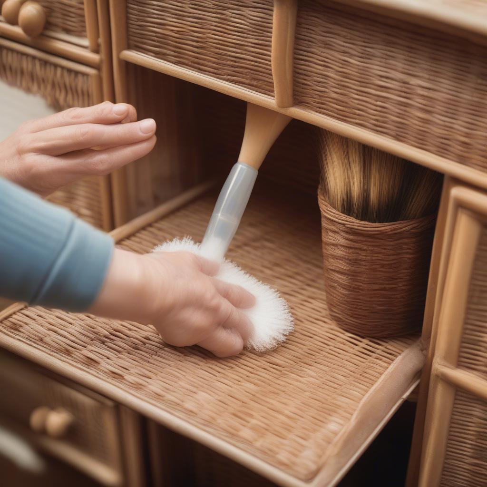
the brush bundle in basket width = 0.10 m
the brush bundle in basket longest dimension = 0.16 m
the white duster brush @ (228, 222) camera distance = 0.92 m
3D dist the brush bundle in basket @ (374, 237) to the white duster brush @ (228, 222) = 0.14 m
